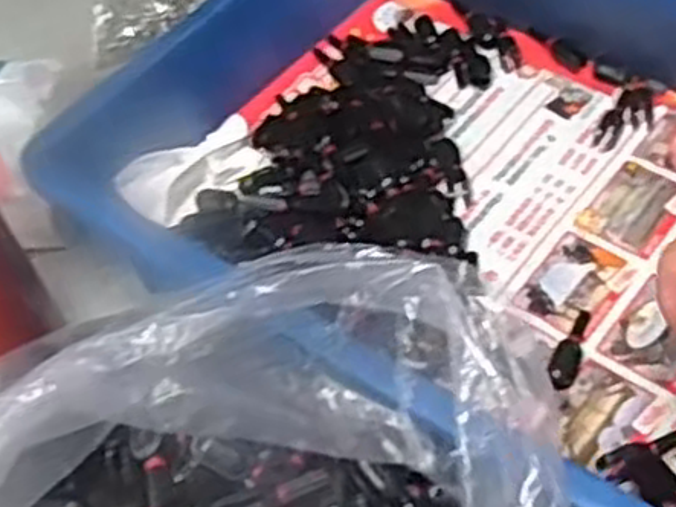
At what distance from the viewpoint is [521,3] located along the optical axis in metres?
0.604

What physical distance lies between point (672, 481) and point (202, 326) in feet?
0.693

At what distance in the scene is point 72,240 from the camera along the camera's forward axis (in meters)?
0.563

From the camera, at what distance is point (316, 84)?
24.25 inches

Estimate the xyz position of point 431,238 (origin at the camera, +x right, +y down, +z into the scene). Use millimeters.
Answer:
(48, -8, 516)

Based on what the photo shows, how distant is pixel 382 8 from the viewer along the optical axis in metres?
0.657

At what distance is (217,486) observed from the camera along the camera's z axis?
0.383m

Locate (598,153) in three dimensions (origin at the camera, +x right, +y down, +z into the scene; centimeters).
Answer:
(14.4, -5.5, 55.5)

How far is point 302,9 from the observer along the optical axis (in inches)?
25.21

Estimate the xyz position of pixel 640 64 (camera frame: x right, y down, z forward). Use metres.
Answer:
(0.173, -0.108, 0.575)

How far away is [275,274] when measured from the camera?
14.47 inches

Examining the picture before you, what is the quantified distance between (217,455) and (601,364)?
18.9cm

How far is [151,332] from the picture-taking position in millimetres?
355

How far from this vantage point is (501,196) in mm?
545
